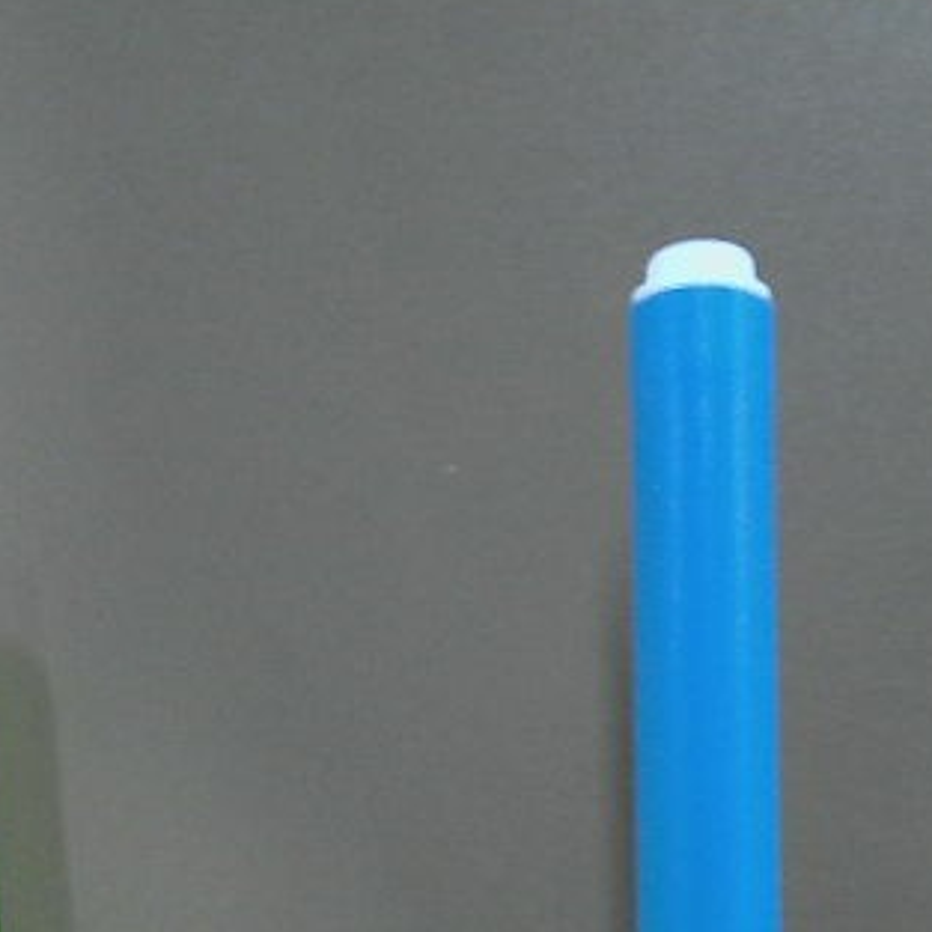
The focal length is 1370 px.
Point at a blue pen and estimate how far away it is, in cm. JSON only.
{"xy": [701, 308], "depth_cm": 13.9}
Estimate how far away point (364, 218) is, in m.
0.219
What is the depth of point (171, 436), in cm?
22.4
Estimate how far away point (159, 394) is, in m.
0.224
